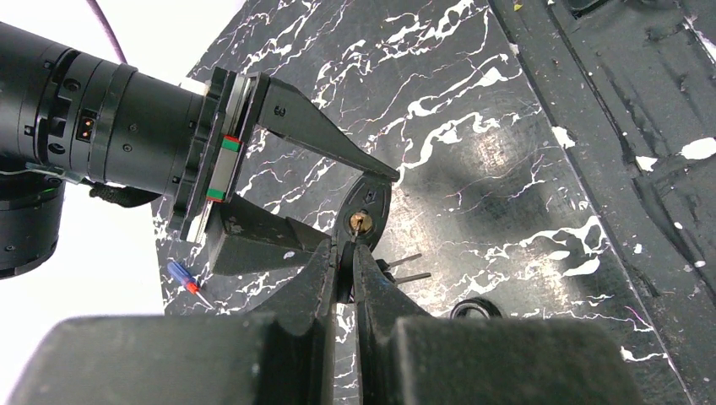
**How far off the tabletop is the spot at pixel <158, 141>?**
253 mm.

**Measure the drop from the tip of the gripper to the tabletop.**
210 mm.

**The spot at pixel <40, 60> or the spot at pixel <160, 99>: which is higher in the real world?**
The spot at pixel <40, 60>.

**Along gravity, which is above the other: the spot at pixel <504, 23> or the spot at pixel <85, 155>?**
The spot at pixel <85, 155>.

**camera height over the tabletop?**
327 mm.

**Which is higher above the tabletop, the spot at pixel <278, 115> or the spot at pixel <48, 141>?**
The spot at pixel <48, 141>.

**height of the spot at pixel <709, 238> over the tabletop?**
0 mm.

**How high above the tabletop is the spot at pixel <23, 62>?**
298 mm.

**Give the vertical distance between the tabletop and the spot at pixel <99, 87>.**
275 mm.

